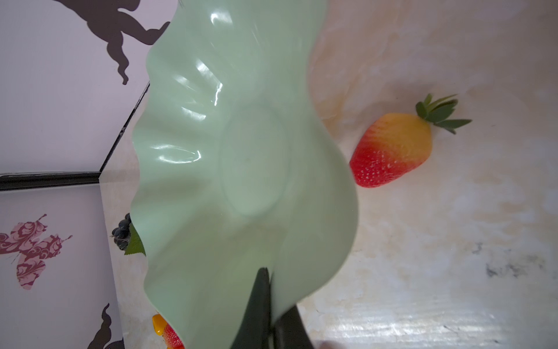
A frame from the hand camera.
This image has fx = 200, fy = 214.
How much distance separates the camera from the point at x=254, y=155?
About 178 millimeters.
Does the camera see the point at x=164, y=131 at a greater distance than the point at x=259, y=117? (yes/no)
Yes.
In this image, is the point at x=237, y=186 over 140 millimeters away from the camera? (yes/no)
Yes.
